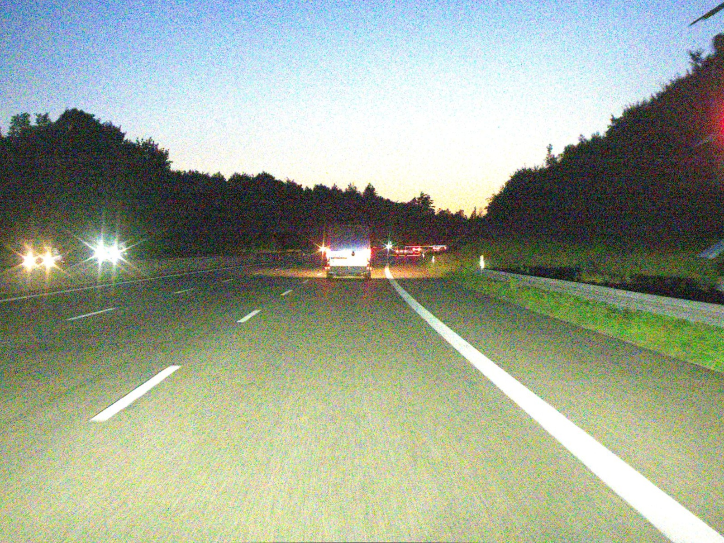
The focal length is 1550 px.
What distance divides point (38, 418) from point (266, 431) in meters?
2.20

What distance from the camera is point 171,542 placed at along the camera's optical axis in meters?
7.92

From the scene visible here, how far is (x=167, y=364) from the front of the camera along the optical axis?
1953 centimetres

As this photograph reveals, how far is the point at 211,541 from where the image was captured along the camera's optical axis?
8.02 metres

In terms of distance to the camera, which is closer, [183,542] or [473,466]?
[183,542]

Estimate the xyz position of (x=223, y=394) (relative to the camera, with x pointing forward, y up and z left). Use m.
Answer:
(15.94, -1.26, 1.42)

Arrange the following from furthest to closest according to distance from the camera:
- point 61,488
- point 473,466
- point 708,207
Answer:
1. point 708,207
2. point 473,466
3. point 61,488

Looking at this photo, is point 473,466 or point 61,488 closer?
point 61,488

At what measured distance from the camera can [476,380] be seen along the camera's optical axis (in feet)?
58.4

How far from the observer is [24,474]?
1023 centimetres

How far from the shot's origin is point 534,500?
9.39m

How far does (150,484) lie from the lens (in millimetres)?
9885

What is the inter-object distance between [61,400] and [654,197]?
54.2 metres

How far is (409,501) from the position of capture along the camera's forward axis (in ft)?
30.6

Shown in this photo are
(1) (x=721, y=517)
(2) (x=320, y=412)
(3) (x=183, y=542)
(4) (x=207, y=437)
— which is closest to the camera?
(3) (x=183, y=542)

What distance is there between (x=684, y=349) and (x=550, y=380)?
5043 millimetres

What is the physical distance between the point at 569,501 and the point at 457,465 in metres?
1.58

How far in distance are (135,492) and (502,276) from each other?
48333 millimetres

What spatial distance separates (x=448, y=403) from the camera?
15180 mm

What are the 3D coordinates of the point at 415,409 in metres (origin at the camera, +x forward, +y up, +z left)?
(14.58, -1.29, -0.50)

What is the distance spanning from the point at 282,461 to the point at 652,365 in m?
10.3

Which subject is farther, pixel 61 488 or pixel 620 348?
pixel 620 348

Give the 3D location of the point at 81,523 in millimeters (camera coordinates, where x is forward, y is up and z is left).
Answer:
(8488, -1371, 1539)
